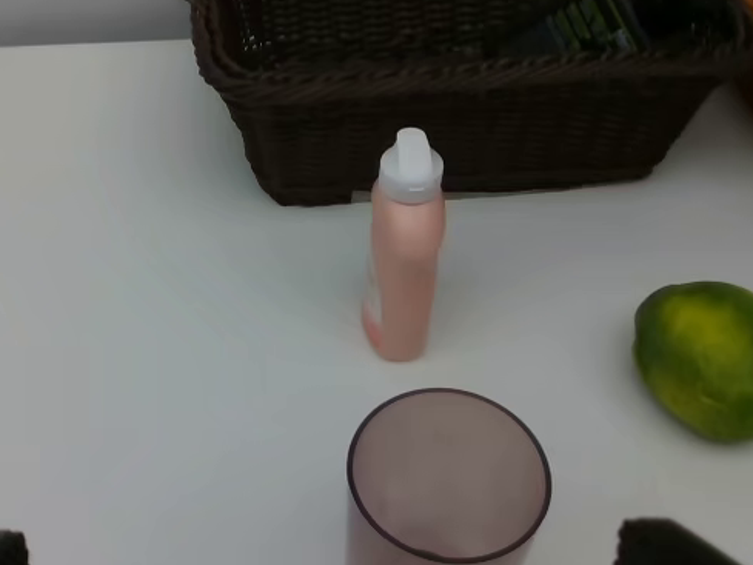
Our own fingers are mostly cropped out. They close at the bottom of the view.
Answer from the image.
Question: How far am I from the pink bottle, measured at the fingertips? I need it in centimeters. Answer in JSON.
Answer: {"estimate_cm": 30.5}

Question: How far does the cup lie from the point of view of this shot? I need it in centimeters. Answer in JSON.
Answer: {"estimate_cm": 38.9}

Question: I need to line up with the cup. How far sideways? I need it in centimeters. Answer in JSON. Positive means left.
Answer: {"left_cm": -6.2}

